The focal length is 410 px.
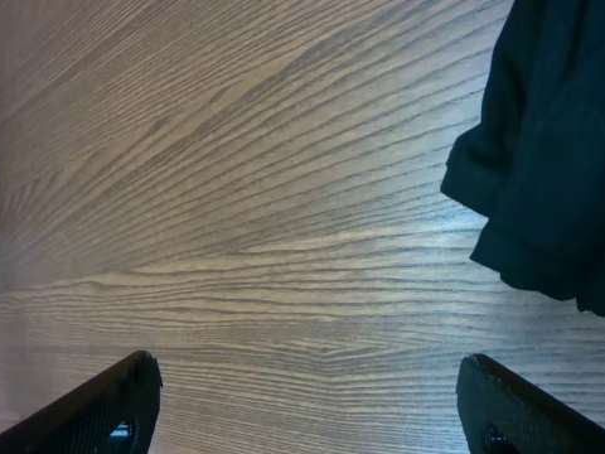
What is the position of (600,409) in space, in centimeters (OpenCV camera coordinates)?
(13.9, 8.5, 18.8)

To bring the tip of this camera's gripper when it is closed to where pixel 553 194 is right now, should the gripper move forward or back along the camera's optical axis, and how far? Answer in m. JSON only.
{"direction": "forward", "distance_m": 0.071}

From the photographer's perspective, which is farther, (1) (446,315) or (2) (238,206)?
(2) (238,206)

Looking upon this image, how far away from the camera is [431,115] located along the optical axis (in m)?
0.22

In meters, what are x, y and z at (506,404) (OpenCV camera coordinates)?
(0.037, 0.032, 0.073)

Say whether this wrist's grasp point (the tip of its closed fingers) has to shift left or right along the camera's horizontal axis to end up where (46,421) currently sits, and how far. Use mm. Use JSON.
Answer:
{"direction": "left", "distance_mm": 40}

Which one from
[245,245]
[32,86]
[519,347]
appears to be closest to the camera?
[519,347]

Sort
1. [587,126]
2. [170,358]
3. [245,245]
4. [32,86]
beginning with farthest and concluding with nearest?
[32,86], [170,358], [245,245], [587,126]

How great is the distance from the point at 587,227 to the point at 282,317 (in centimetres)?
19.1

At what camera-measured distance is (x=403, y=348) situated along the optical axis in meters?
0.24

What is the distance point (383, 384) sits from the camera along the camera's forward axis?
249 mm

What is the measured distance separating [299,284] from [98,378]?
0.20 metres

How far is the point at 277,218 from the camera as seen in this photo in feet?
0.93

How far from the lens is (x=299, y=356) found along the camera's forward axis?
11.13 inches

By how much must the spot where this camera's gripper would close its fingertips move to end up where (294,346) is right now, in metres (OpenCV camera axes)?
(-0.007, 0.048, 0.190)

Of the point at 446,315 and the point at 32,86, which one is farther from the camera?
the point at 32,86

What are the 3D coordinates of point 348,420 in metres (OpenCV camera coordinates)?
(0.030, 0.126, 0.265)

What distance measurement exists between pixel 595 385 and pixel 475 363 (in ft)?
0.49

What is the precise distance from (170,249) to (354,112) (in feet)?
0.65

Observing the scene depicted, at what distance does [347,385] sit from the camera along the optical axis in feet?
0.86

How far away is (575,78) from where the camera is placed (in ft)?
0.55

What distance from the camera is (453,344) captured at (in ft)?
0.73

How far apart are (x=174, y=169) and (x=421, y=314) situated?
225 millimetres

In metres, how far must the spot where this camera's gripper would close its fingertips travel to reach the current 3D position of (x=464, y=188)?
0.14

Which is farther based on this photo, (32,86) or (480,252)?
(32,86)

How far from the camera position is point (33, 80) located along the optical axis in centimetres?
45.8

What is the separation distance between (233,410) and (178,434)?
0.08 metres
